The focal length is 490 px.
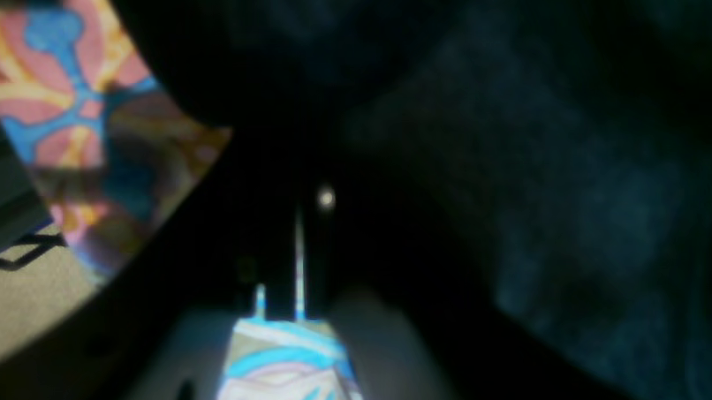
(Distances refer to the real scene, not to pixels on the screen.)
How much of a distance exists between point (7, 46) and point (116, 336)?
8.3 centimetres

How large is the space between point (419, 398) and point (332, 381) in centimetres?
7.6

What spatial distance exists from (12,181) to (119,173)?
0.528 feet

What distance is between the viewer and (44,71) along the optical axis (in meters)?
0.10

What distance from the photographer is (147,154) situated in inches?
4.34

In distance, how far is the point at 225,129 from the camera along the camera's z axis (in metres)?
0.11

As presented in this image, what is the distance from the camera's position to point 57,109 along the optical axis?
104 mm

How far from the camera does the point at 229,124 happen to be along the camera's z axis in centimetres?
11.0

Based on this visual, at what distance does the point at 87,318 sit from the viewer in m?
0.06

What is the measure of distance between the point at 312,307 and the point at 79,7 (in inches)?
3.24

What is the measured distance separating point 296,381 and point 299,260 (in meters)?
0.06

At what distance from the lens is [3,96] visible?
3.98 inches

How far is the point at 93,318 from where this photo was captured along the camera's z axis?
5.8 cm

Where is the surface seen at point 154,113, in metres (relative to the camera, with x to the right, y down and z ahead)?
(-0.047, -0.020, 0.107)

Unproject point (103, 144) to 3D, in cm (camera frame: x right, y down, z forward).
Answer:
(-6.0, -1.3, 10.8)

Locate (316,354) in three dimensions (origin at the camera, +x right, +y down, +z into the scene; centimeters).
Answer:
(-1.1, 4.1, 13.2)

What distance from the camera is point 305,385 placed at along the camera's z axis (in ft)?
0.45

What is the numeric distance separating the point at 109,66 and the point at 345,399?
4.20 inches
